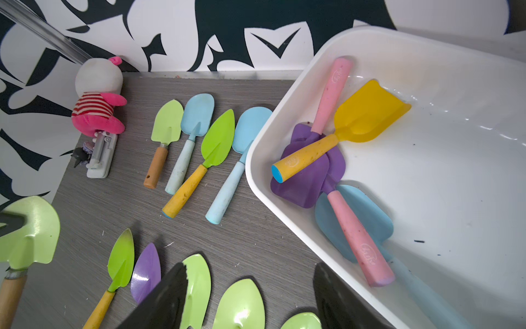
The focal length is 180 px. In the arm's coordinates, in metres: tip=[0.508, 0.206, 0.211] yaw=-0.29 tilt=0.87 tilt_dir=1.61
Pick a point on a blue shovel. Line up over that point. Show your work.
Blue shovel: at (370, 216)
Where the gripper would land: (302, 249)
Gap right in the image ≈ 0.089 m
Gap up in the image ≈ 0.039 m
Image right, in the arm's axes = (cos(yaw), sin(yaw)) = (cos(-0.29), sin(-0.29)) = (0.958, -0.286)
Image up, in the arm's axes = (-sin(yaw), cos(yaw)) = (0.286, 0.958)
Move = gap right * image right + gap up * image up = 0.089 * (0.958, -0.286) + 0.039 * (0.286, 0.958) = (0.096, 0.012) m
Target = tip + move = (0.508, 0.206) + (0.096, 0.012) = (0.604, 0.218) m
Length of the move = sqrt(0.096^2 + 0.012^2) = 0.097 m
Already lined up (within 0.02 m)? 0.097 >= 0.02, so no
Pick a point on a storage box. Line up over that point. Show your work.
Storage box: at (258, 182)
Where the gripper would land: (302, 249)
Gap right in the image ≈ -0.042 m
Gap up in the image ≈ 0.077 m
Image right, in the arm's axes = (cos(yaw), sin(yaw)) = (cos(-0.29), sin(-0.29)) = (0.958, -0.286)
Image up, in the arm's axes = (-sin(yaw), cos(yaw)) = (0.286, 0.958)
Move = gap right * image right + gap up * image up = -0.042 * (0.958, -0.286) + 0.077 * (0.286, 0.958) = (-0.018, 0.086) m
Target = tip + move = (0.508, 0.206) + (-0.018, 0.086) = (0.490, 0.292) m
Length of the move = sqrt((-0.018)^2 + 0.086^2) = 0.088 m
Already lined up (within 0.02 m)? 0.088 >= 0.02, so no
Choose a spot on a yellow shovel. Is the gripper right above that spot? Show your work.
Yellow shovel: at (366, 113)
Where the gripper would land: (302, 249)
Gap right in the image ≈ 0.103 m
Gap up in the image ≈ 0.162 m
Image right, in the arm's axes = (cos(yaw), sin(yaw)) = (cos(-0.29), sin(-0.29)) = (0.958, -0.286)
Image up, in the arm's axes = (-sin(yaw), cos(yaw)) = (0.286, 0.958)
Move = gap right * image right + gap up * image up = 0.103 * (0.958, -0.286) + 0.162 * (0.286, 0.958) = (0.145, 0.126) m
Target = tip + move = (0.508, 0.206) + (0.145, 0.126) = (0.653, 0.332) m
Length of the move = sqrt(0.145^2 + 0.126^2) = 0.192 m
Lined up (within 0.02 m)? 0.192 >= 0.02, so no
